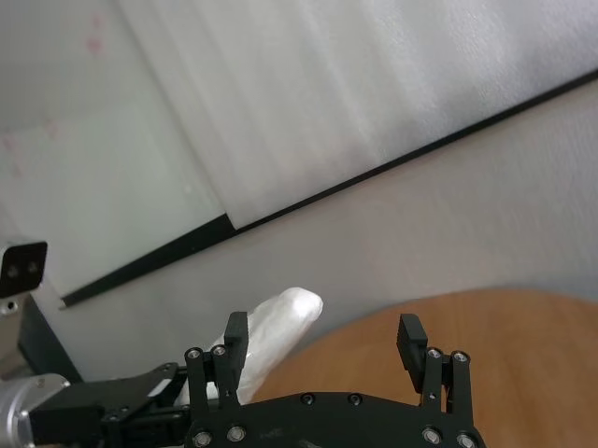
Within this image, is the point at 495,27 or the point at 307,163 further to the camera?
the point at 307,163

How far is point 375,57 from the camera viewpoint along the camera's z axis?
1.738ft

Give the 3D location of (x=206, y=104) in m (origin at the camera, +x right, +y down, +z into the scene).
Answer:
(-0.187, -0.246, 0.739)

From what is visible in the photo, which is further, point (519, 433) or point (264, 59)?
point (264, 59)

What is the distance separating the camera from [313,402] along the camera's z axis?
113 millimetres

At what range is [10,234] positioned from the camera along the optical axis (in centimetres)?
180.8

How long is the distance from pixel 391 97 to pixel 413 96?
0.108 ft

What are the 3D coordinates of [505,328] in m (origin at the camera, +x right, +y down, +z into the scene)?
(0.266, 0.131, 0.470)

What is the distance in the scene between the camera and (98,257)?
4.393 feet

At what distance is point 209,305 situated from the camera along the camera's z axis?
1.044m

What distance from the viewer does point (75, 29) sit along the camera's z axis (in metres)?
0.908

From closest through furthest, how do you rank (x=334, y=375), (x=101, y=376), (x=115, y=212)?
(x=334, y=375)
(x=115, y=212)
(x=101, y=376)

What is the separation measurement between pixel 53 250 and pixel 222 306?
101.0cm

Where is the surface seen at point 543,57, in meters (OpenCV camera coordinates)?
(0.286, -0.198, 0.427)

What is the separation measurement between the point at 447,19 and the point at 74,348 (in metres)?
2.212

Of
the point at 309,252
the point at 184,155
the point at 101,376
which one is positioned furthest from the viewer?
the point at 101,376

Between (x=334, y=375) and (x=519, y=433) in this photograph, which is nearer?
(x=519, y=433)

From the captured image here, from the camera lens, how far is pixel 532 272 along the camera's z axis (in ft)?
1.781

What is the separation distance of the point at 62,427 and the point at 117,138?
2.907ft

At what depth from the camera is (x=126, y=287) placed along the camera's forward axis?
4.267 ft

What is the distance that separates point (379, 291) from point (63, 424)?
552 millimetres

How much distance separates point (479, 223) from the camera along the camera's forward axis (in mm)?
558

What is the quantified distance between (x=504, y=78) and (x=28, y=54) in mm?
1263
